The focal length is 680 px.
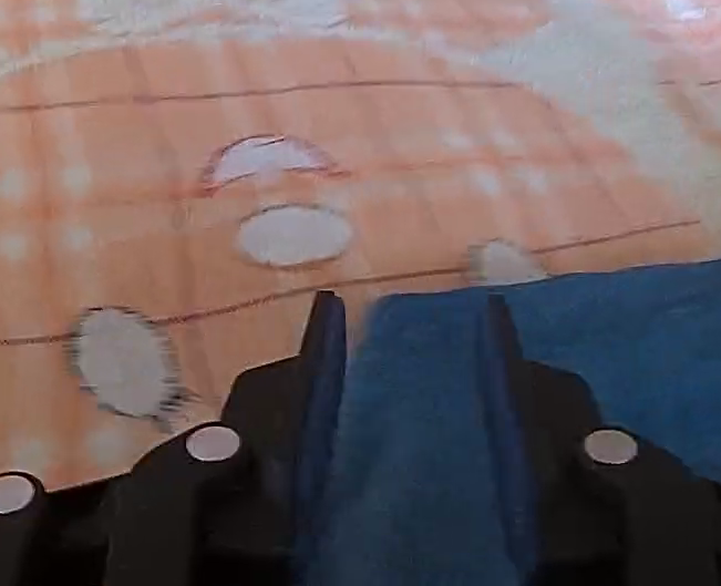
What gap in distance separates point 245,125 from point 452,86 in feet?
0.279

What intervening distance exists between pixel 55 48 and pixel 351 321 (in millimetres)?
139

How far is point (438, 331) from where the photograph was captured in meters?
0.167

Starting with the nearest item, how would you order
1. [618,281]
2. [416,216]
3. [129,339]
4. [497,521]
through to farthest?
[497,521] < [129,339] < [618,281] < [416,216]

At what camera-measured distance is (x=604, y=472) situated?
7.5 centimetres

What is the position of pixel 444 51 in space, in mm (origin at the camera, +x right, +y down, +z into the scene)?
(34, -96, 259)

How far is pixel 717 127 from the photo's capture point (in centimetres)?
27.5

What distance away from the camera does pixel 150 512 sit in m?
0.071

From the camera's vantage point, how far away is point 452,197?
0.712 feet

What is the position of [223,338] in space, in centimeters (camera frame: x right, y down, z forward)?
(-3.5, 1.2, 17.2)

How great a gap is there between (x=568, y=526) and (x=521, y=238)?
152mm

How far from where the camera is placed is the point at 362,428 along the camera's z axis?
0.153 meters

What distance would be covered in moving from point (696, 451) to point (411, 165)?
12.6 centimetres

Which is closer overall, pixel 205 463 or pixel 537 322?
pixel 205 463

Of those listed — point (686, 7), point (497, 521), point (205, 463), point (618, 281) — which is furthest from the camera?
point (686, 7)

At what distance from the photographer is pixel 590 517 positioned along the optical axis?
0.073 m

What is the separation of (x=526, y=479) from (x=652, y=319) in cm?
11.8

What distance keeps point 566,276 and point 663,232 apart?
6.5 centimetres

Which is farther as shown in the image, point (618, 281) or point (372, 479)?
point (618, 281)

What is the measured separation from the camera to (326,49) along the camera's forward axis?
24.2cm

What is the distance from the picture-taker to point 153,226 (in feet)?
0.602

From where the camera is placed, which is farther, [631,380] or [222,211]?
[222,211]

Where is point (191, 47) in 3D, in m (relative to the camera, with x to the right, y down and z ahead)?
(-0.062, -0.085, 0.225)
